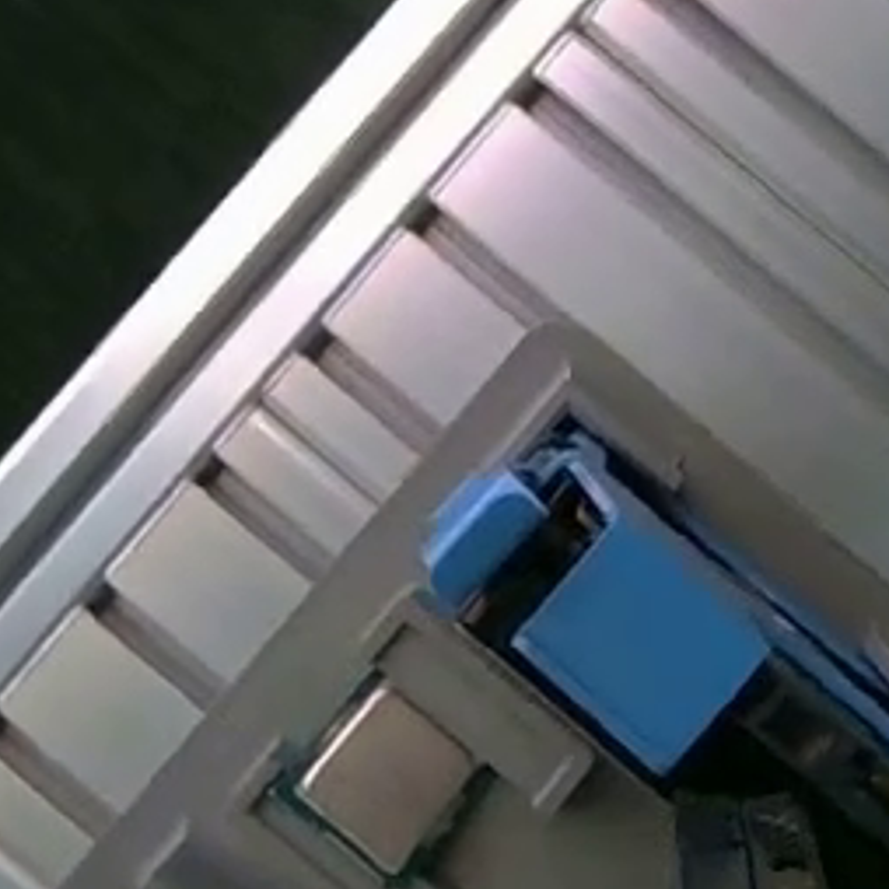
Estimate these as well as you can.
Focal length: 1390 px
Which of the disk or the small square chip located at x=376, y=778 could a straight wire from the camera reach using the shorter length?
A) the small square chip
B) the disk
B
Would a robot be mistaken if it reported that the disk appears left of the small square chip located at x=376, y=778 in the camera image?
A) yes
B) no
A
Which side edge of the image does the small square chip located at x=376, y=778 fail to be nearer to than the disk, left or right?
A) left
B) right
B
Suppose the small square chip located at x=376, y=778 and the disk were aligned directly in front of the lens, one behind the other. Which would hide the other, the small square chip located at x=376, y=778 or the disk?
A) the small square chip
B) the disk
B
